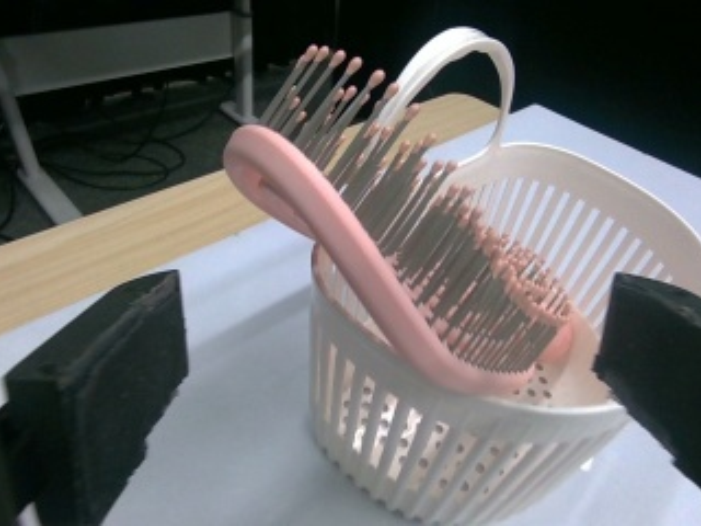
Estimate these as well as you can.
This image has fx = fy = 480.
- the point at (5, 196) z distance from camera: 134 cm
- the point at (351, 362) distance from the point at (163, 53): 162 cm
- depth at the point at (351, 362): 15 cm
